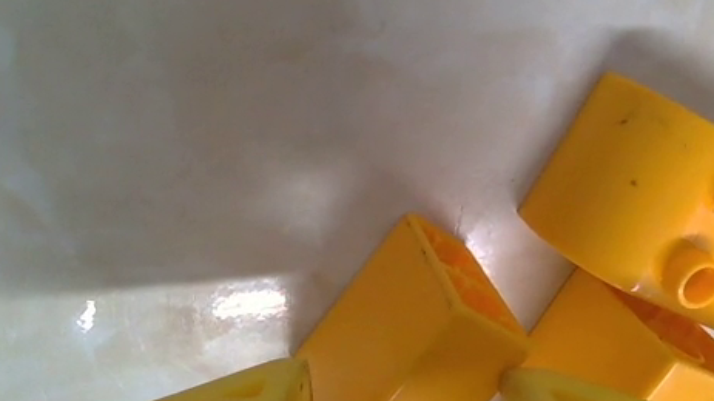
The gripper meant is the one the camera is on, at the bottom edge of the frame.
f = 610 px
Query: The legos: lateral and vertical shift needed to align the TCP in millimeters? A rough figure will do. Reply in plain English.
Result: Shift 45 millimetres right and 21 millimetres up.
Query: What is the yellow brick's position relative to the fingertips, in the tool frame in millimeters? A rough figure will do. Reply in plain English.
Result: About 0 millimetres right, 12 millimetres up and 1 millimetre forward.
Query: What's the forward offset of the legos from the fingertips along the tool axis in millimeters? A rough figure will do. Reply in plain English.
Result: Something like 18 millimetres.
